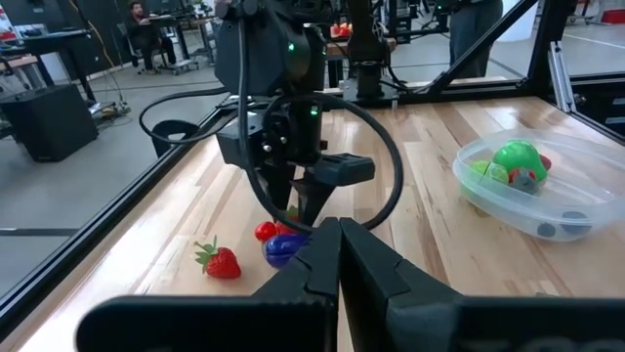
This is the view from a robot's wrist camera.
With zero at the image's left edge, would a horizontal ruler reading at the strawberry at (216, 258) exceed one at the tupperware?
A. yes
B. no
B.
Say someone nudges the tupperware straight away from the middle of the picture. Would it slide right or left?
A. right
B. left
A.
